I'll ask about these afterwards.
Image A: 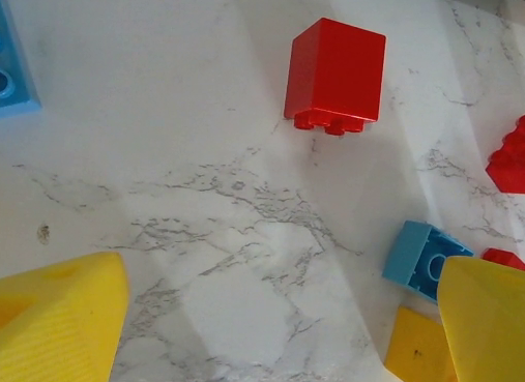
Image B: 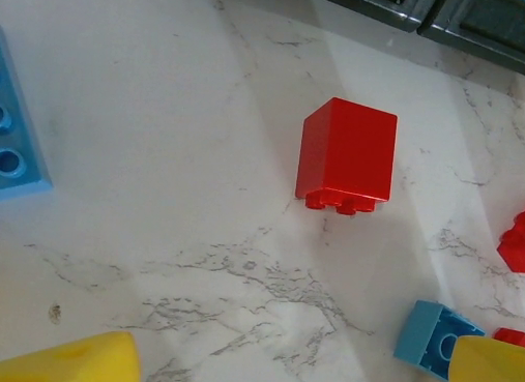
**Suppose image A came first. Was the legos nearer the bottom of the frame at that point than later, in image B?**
no

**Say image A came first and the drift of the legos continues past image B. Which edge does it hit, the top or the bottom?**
the bottom

